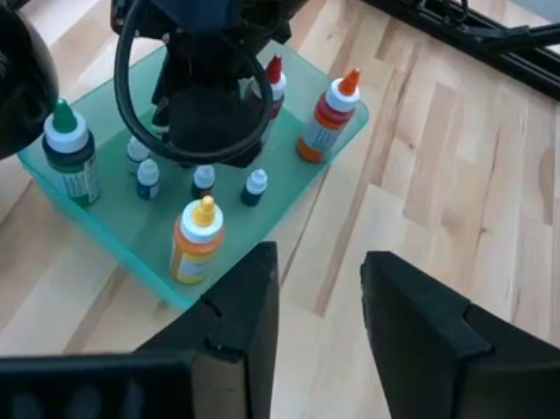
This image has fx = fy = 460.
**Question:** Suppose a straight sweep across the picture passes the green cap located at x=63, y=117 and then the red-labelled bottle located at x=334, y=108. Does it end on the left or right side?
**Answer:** Right

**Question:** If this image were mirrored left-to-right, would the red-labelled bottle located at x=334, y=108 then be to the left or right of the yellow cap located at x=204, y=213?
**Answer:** Left

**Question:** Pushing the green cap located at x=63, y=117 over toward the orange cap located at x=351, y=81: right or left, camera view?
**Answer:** Right

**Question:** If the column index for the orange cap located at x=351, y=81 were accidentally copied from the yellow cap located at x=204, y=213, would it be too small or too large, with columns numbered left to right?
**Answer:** Too small

